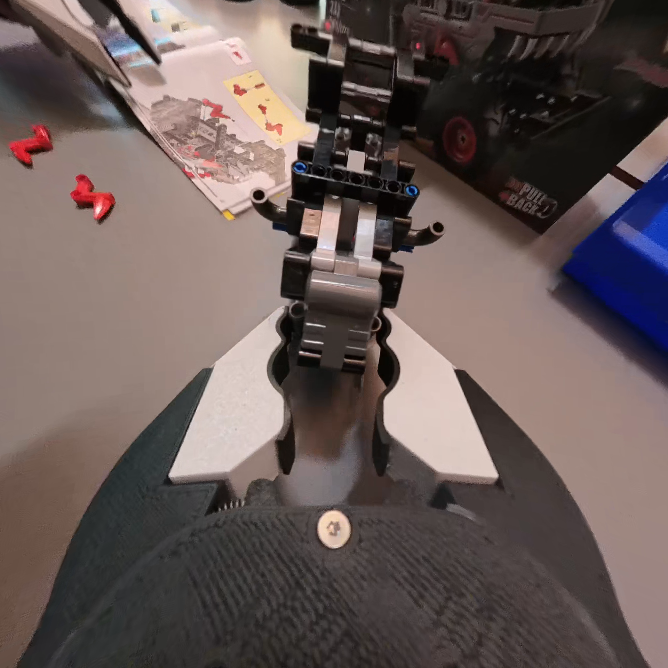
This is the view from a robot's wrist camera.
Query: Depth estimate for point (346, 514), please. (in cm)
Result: Looks like 5.2 cm.
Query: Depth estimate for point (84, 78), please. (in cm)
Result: Looks like 25.3 cm.
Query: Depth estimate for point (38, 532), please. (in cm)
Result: Looks like 12.2 cm.
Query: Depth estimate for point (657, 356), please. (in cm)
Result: Looks like 19.4 cm.
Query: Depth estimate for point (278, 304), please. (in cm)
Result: Looks like 18.1 cm.
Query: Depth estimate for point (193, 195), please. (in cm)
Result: Looks like 21.1 cm.
